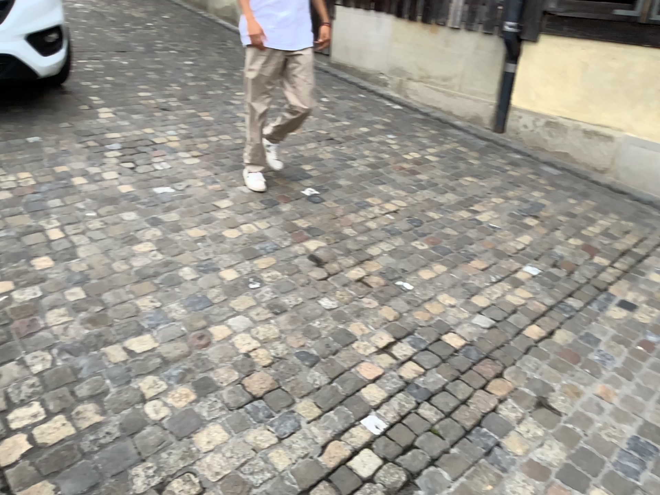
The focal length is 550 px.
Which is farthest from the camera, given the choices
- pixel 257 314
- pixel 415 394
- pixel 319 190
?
pixel 319 190

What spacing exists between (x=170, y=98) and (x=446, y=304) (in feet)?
10.6

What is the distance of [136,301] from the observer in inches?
86.6

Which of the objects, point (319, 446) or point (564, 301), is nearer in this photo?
point (319, 446)

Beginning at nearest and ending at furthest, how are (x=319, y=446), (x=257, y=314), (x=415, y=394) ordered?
(x=319, y=446) → (x=415, y=394) → (x=257, y=314)

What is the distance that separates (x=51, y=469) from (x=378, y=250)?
1.77m

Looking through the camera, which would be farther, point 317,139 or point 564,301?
point 317,139

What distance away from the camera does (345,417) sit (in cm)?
182

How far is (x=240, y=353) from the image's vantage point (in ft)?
6.61

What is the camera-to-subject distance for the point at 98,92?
453 cm

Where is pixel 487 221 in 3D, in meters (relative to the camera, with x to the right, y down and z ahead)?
(0.97, -0.16, 3.27)

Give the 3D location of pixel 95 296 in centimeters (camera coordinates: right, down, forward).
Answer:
(-92, 19, 219)

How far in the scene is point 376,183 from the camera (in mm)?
3598

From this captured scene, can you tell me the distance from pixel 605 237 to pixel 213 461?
106 inches

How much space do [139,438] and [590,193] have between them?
11.3ft

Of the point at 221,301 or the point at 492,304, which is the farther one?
the point at 492,304

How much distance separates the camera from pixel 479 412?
1.90 metres

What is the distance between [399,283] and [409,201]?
0.98 m

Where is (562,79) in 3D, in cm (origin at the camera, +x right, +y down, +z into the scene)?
(182, -128, 418)

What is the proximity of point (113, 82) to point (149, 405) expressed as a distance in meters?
3.87

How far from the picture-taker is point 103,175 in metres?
3.16

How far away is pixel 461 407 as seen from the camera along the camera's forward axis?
1.92 meters

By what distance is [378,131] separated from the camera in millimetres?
4594
